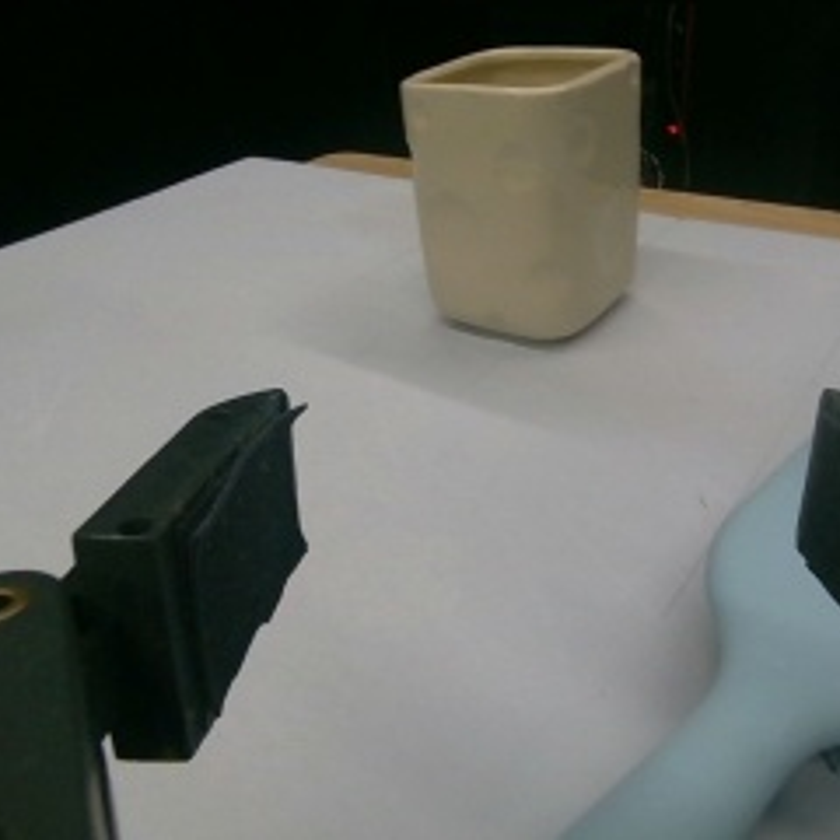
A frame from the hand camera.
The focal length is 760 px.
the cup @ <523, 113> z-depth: 27.4 centimeters
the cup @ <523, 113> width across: 9.5 centimeters
